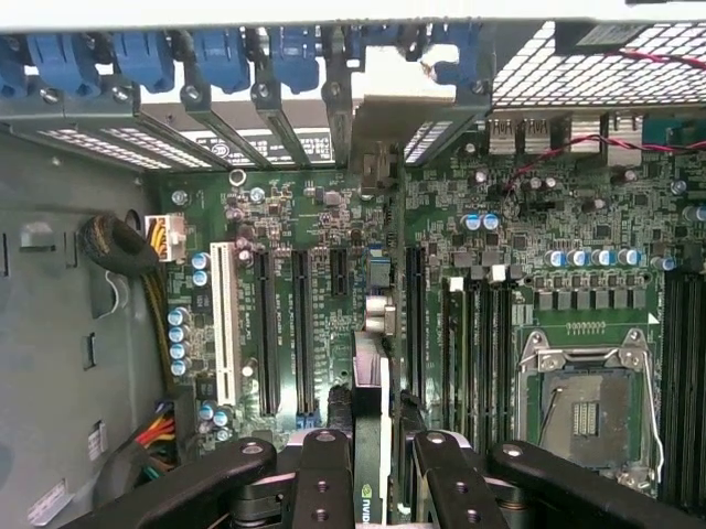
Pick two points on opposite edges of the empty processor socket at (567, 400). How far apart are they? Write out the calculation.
Physical size ~ 7.3 cm
Endpoints: (520, 400), (648, 400)
Size in the image = 648 - 520 = 128 px
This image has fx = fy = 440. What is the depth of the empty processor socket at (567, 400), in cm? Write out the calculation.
Depth = focal length * physical size / size in the image = 440 * 7.3 / 128 = 25.1 cm
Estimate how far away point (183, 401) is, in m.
0.226
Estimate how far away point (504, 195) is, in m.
0.218
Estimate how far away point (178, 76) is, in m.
0.121
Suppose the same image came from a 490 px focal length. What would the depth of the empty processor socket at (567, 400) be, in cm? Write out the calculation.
Depth = focal length * physical size / size in the image = 490 * 7.3 / 128 = 27.9 cm
